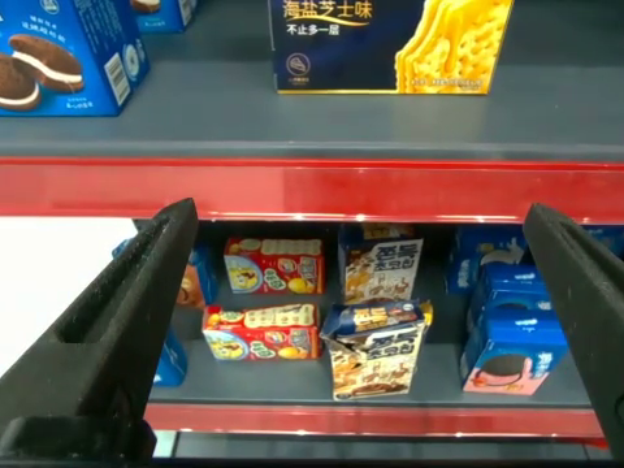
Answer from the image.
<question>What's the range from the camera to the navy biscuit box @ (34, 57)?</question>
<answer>about 10.5 inches</answer>
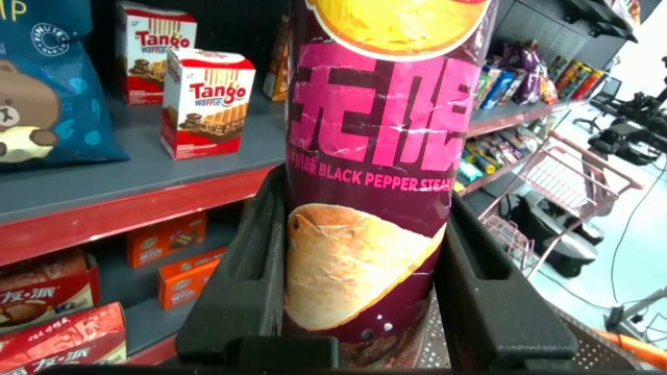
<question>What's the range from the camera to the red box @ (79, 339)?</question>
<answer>about 20.9 inches</answer>
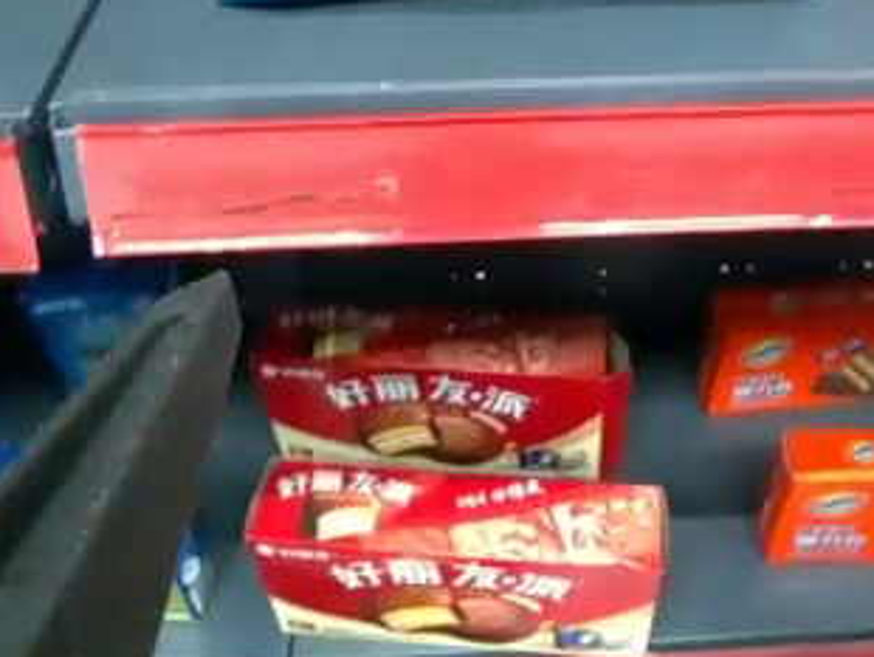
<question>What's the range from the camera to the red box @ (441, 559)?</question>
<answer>about 20.6 inches</answer>
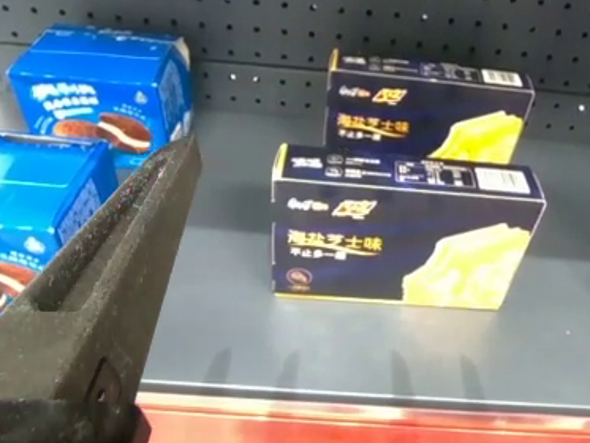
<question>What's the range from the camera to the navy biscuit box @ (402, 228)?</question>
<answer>about 12.3 inches</answer>
